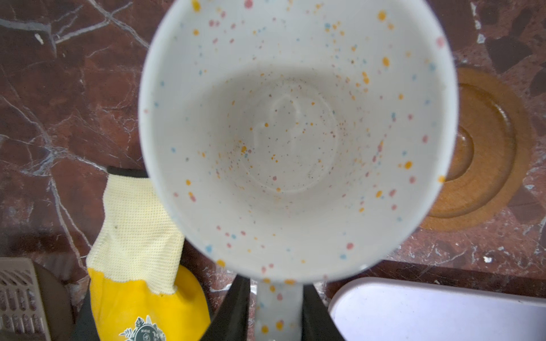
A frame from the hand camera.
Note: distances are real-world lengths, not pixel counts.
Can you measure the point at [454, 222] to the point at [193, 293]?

20.2 cm

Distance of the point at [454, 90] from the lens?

5.0 cm

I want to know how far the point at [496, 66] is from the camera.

14.0 cm

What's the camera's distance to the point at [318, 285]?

16.5 cm

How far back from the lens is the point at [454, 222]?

14.3 cm

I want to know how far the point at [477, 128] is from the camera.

13.8 cm

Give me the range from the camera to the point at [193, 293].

14.6 cm

